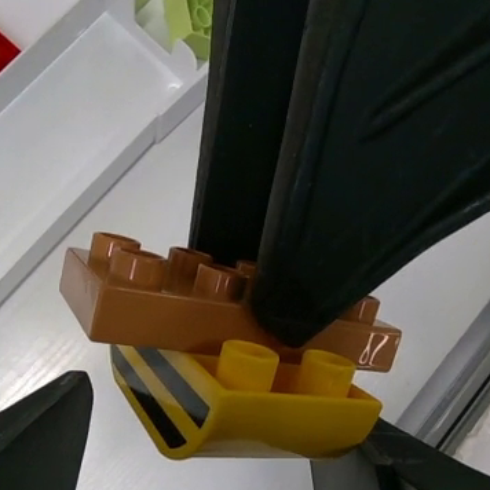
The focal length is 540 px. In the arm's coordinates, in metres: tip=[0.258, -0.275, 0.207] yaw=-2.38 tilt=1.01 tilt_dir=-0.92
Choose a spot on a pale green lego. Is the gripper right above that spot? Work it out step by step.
Pale green lego: pixel (190, 15)
Where the gripper would land: (191, 387)
Error right in the image ≈ 0.016 m
Error up in the image ≈ 0.222 m
Image right, in the arm's axes = (cos(yaw), sin(yaw)) = (cos(-2.38), sin(-2.38)) = (-0.724, -0.690)
Image up, in the arm's axes = (-sin(yaw), cos(yaw)) = (0.690, -0.724)
Move = error right × image right + error up × image up = 0.016 × (-0.724, -0.690) + 0.222 × (0.690, -0.724) = (0.142, -0.172) m
Target = tip + move = (0.258, -0.275) + (0.142, -0.172) = (0.400, -0.447) m
Distance to move = √(0.142² + (-0.172)²) = 0.223 m
Lined up (within 0.02 m)? 0.223 ≥ 0.02, so no
